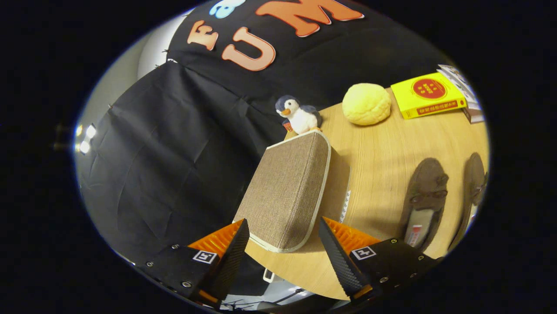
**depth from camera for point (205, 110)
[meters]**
roughly 0.836 m

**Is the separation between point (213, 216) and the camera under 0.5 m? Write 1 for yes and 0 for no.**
0

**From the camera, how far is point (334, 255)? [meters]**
roughly 0.082 m

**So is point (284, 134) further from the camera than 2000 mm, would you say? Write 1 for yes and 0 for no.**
0

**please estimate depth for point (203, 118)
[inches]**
roughly 32.0 in

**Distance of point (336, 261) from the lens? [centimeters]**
roughly 7.6 cm

